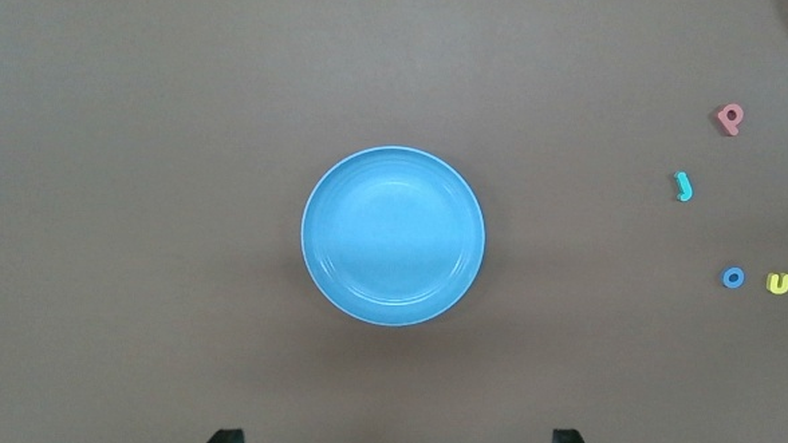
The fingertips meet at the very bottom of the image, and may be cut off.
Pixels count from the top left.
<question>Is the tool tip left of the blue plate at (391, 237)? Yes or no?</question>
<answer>No</answer>
